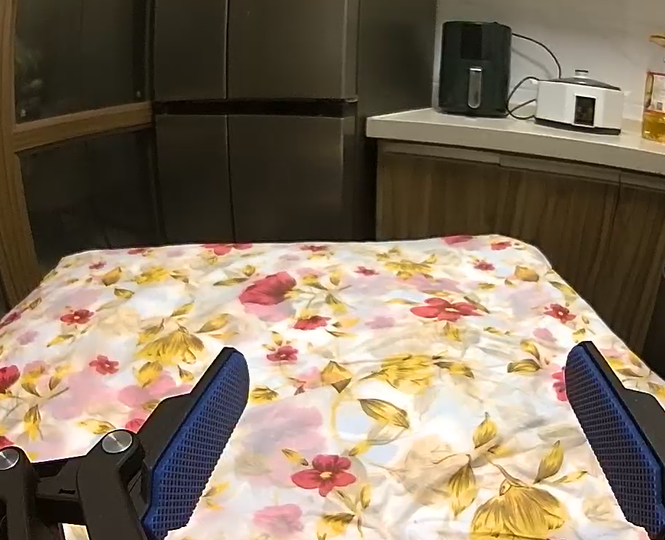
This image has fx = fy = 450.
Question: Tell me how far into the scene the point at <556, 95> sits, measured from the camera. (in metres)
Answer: 1.041m

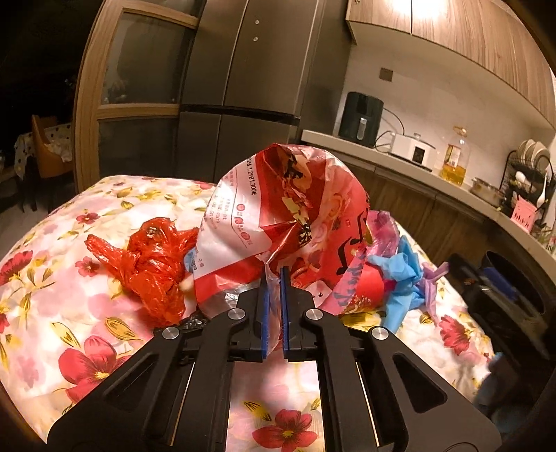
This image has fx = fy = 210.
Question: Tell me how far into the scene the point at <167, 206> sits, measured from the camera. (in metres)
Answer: 0.318m

